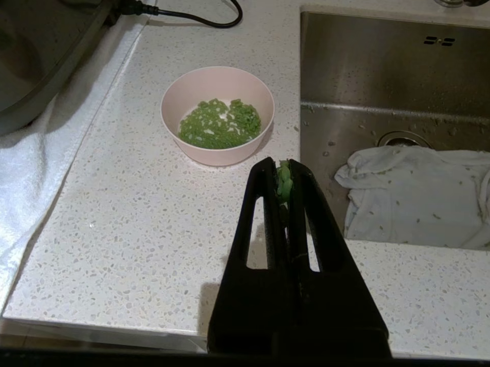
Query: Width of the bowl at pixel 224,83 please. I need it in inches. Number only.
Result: 4.5
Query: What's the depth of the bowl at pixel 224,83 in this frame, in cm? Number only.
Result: 37.8
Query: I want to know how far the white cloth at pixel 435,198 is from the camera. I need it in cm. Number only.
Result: 55.3
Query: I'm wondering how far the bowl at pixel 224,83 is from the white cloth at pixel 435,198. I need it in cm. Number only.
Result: 40.6
